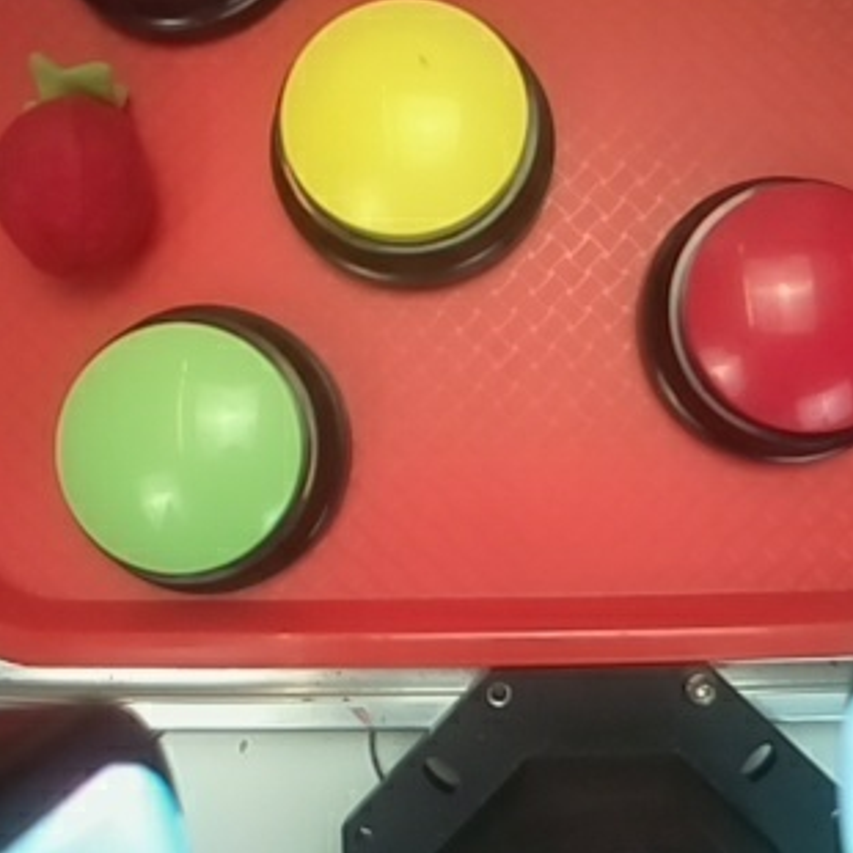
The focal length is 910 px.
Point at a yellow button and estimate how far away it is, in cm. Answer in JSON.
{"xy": [408, 111], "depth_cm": 24.9}
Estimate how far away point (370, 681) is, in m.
0.278
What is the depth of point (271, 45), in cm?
28.8
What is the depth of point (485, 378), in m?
0.283
